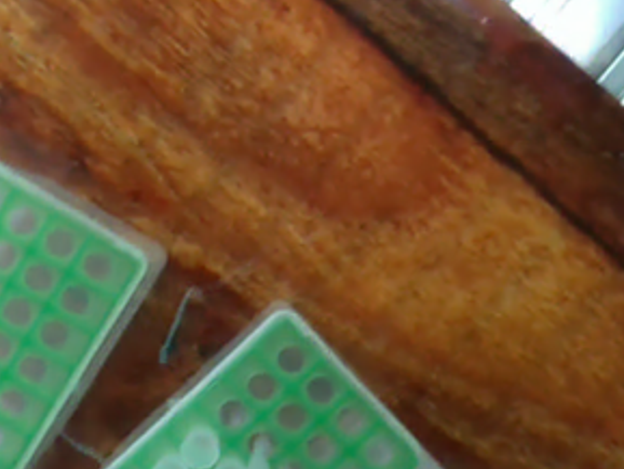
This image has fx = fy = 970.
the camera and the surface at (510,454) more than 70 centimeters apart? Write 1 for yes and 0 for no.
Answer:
0
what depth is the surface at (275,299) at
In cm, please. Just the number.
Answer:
52.9
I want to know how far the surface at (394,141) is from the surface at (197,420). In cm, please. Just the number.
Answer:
20.7
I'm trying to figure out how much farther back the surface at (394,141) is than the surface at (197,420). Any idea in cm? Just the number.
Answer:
13.7
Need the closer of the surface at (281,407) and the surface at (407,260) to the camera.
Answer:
surface at (281,407)
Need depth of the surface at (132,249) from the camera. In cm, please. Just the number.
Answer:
40.3
